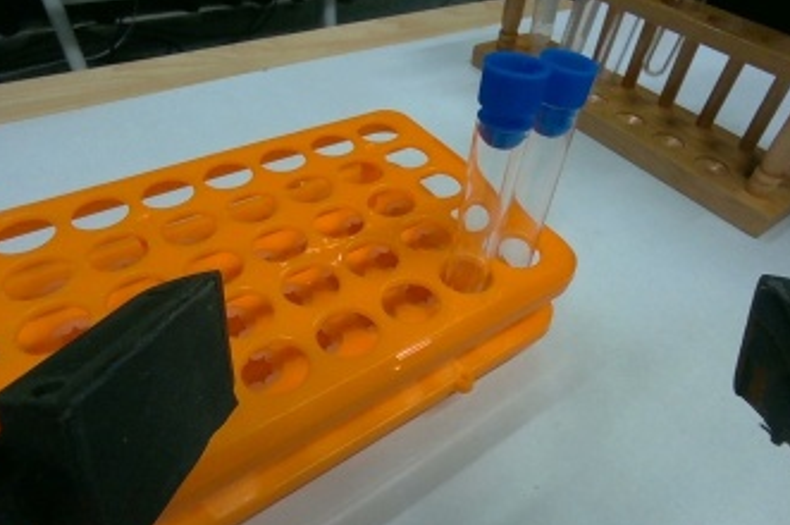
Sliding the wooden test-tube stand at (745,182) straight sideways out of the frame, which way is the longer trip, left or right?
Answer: left
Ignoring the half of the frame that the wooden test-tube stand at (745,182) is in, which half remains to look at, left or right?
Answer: left
